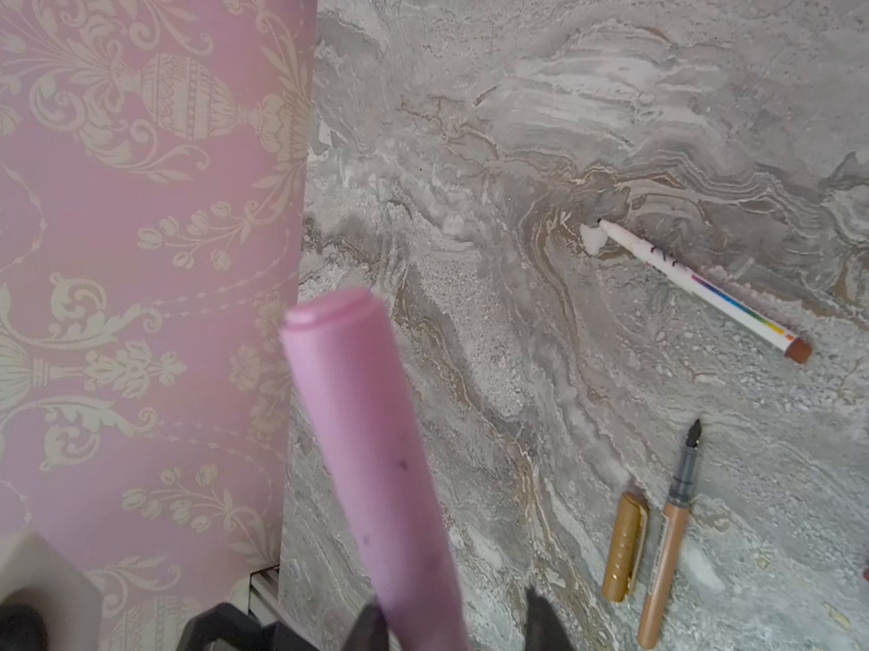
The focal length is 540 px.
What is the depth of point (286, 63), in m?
0.655
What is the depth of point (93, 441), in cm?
55.3
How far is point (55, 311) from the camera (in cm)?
52.0
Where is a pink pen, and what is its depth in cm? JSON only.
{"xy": [332, 387], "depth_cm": 6.0}
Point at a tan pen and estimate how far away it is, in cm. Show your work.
Position in the image: (681, 495)
Edge pixels: (645, 649), (698, 420)
Size in the image = √((698 − 645)² + (649 − 420)²) = 235 px
Real size ≈ 12.2 cm
Distance = focal length × real size ÷ size in the image = 540 × 12.2 ÷ 235 = 28.0 cm
